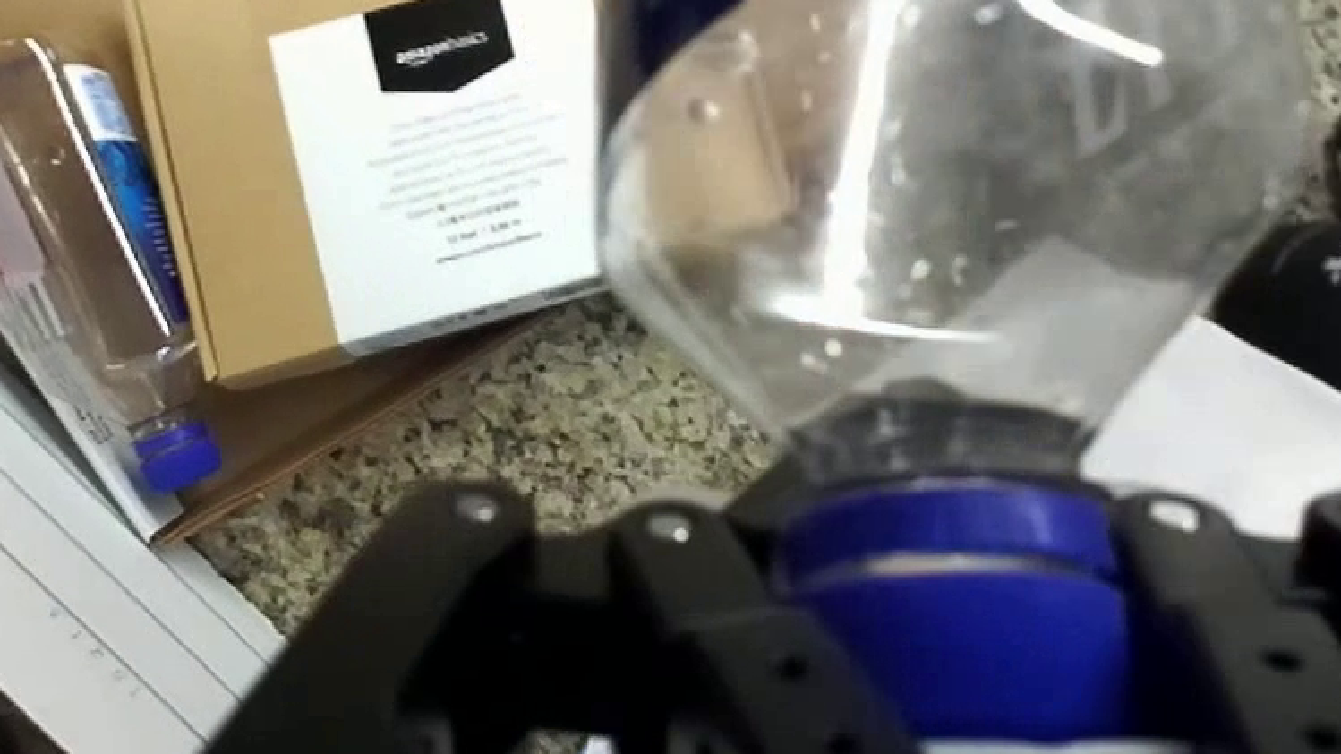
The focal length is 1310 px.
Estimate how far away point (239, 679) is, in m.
0.509
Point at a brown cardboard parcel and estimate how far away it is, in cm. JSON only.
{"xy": [242, 99], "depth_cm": 51.0}
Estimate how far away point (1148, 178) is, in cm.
13.6
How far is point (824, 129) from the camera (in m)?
0.133
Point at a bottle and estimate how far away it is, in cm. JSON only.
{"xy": [27, 122], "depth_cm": 48.8}
